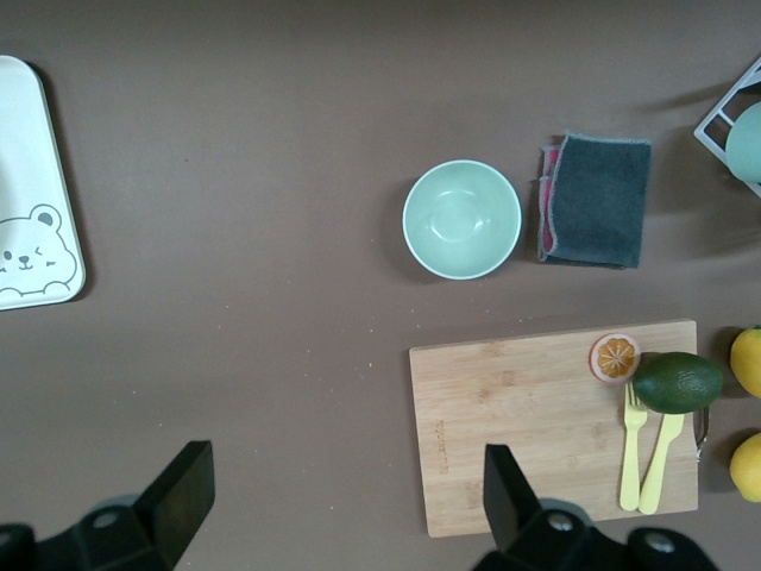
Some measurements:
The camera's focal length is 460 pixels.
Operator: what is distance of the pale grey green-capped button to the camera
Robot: no pale grey green-capped button in this image
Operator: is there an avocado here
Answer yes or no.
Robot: yes
